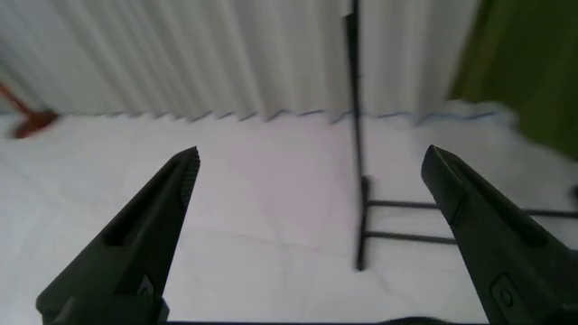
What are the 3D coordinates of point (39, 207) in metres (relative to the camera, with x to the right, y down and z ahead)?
(-1.384, 0.243, 1.616)

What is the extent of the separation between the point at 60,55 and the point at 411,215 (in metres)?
2.267

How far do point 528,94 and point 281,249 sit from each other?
0.890 metres

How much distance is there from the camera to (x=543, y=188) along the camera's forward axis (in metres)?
1.071

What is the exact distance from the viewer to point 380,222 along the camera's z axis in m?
1.127

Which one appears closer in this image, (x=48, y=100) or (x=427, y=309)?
(x=427, y=309)

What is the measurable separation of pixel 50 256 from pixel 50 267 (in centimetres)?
7.1

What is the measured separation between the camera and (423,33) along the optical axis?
1.177m

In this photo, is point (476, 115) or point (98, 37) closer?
point (476, 115)

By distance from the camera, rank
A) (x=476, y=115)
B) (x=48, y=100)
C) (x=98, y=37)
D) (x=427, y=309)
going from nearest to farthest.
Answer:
1. (x=427, y=309)
2. (x=476, y=115)
3. (x=98, y=37)
4. (x=48, y=100)

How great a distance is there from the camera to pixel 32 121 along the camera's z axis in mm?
2344

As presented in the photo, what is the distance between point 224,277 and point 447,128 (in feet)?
3.996

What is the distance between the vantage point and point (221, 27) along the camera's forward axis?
1.410 metres

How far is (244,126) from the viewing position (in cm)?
176.3

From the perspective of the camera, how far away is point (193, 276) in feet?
3.672

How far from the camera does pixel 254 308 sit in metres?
0.987

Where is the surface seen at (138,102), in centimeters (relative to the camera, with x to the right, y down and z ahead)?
(-100.6, -41.6, 197.8)

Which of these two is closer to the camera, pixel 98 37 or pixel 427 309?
pixel 427 309

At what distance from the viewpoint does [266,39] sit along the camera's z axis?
1446 mm

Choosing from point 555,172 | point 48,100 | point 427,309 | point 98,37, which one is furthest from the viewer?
point 48,100

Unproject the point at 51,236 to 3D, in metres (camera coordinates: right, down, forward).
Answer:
(-1.165, 0.360, 1.434)

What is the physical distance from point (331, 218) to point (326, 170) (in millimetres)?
278

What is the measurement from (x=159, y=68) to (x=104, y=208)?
82.0 centimetres
